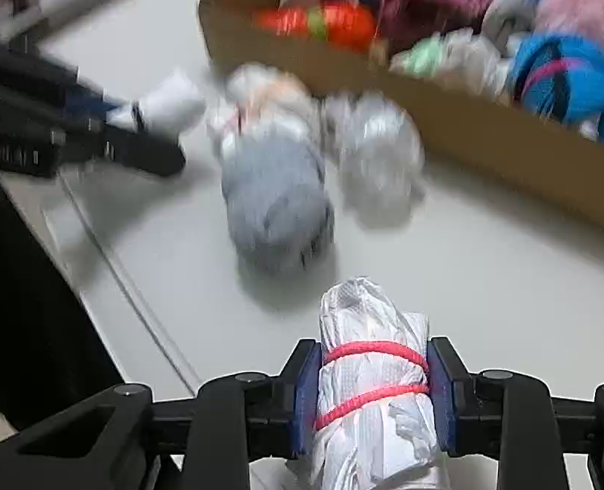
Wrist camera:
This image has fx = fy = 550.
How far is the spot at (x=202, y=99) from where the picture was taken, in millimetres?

Roughly 251 mm.

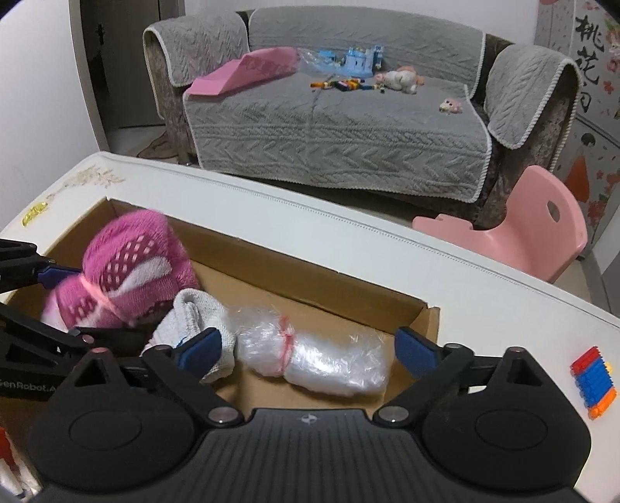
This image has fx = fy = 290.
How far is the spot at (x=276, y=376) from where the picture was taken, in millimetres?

Roughly 182 mm.

